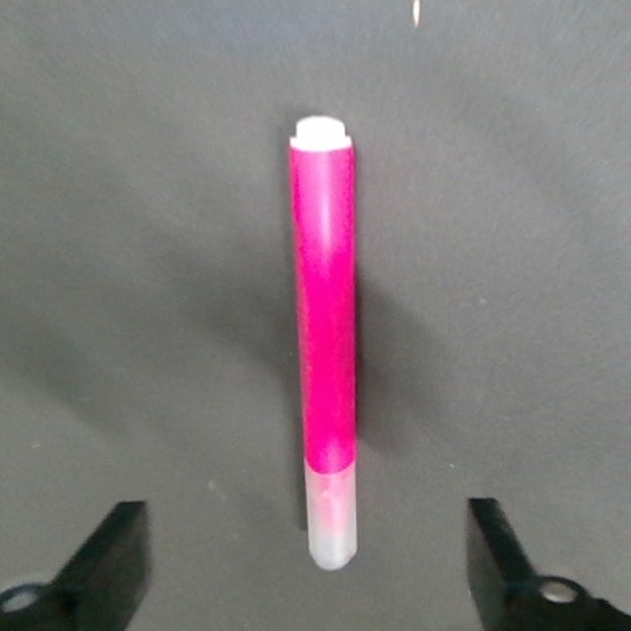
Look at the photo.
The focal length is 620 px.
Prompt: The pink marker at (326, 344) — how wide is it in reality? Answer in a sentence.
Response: The span of the pink marker at (326, 344) from edge to edge is 15 mm.

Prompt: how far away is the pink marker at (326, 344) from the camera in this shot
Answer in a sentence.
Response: The pink marker at (326, 344) appears at a camera distance of 168 mm.

